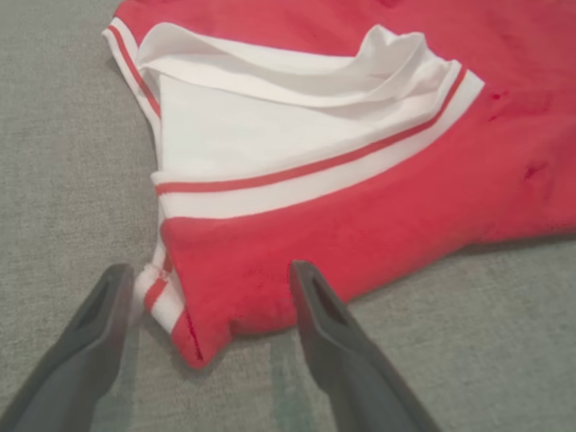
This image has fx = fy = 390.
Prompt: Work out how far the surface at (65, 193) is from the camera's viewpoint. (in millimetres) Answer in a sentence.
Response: In this image, the depth of the surface at (65, 193) is roughly 134 millimetres.

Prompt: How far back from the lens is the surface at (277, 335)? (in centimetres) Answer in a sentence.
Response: Measured from the camera, the surface at (277, 335) is 12.1 centimetres away.

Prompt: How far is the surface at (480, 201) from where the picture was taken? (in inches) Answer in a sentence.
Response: The distance between the lens and the surface at (480, 201) is 5.7 inches.

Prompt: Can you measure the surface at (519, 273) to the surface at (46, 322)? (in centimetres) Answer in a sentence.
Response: Between the surface at (519, 273) and the surface at (46, 322), the distance is 16.3 centimetres.

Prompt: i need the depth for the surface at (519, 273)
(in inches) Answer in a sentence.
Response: The surface at (519, 273) sits 6.2 inches from the camera.

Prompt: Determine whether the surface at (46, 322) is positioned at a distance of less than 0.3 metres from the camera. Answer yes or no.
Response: Yes.

